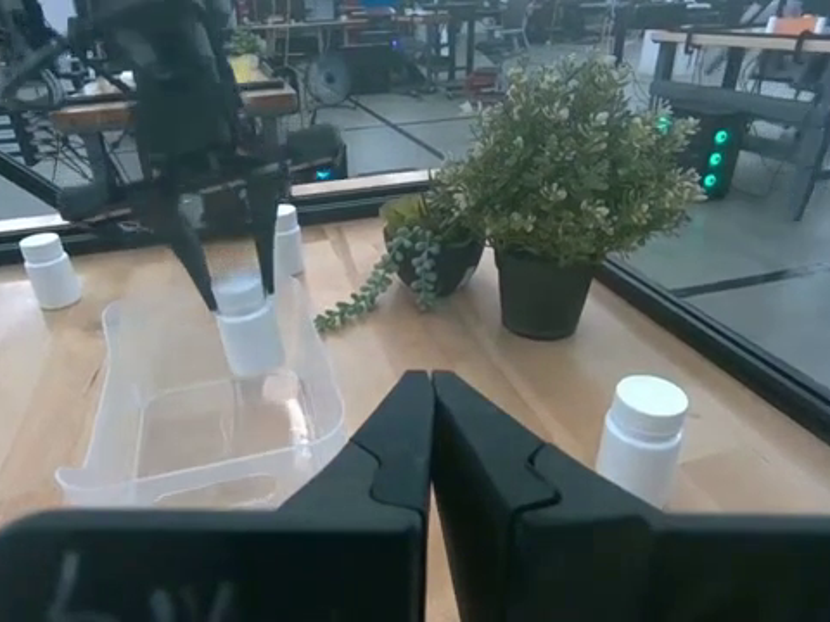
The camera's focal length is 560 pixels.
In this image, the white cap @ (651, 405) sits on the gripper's right.
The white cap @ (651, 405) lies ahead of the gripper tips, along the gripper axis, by 15.5 cm.
